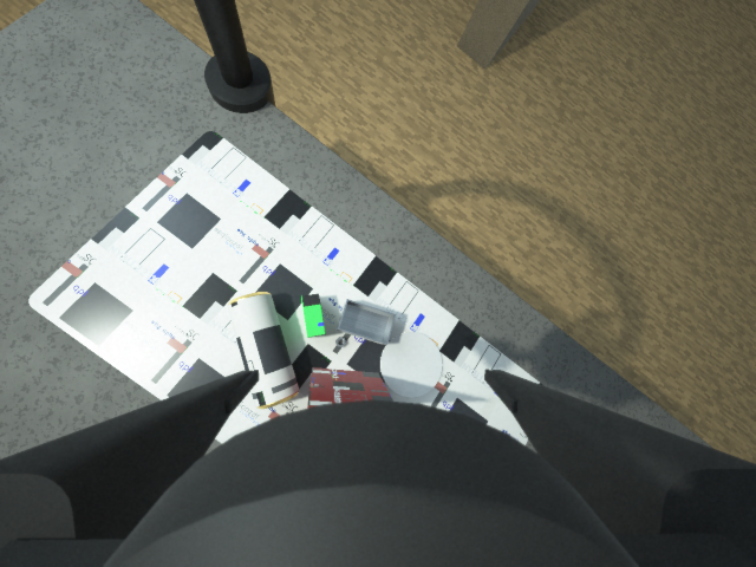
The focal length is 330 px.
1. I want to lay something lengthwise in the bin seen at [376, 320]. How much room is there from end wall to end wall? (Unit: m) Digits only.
0.064
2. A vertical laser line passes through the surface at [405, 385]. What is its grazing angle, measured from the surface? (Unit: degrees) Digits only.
90
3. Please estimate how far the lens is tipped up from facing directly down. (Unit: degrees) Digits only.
14
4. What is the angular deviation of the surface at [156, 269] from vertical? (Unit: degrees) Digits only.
90
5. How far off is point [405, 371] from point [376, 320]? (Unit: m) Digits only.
0.082
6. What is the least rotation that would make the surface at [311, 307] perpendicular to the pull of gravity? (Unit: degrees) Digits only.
0
